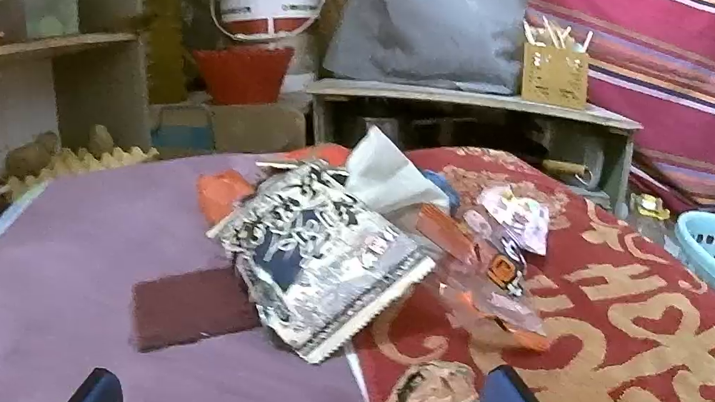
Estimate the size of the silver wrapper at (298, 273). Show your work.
True span ≈ 8.8 cm
Edge pixels: (258, 314), (366, 205)
Span in pixels = sqrt((366 - 258)^2 + (314 - 205)^2) = 153 px
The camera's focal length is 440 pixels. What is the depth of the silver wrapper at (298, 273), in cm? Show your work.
Depth = focal length * true span / span in pixels = 440 * 8.8 / 153 = 25.3 cm
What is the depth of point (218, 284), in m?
0.286
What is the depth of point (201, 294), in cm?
27.8
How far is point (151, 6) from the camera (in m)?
0.902
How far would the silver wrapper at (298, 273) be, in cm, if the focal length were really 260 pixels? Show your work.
Depth = focal length * true span / span in pixels = 260 * 8.8 / 153 = 15.0 cm
